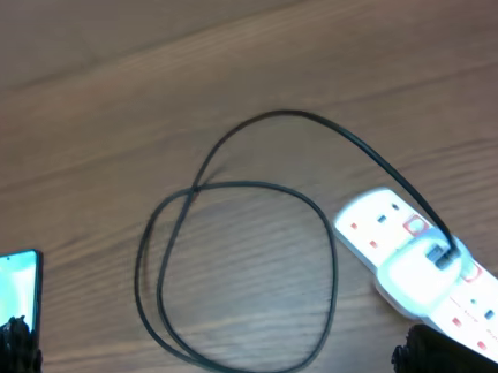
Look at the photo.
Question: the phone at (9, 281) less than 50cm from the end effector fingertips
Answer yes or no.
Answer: Yes

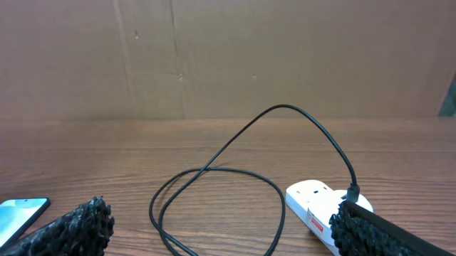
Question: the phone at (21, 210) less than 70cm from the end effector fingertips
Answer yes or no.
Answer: Yes

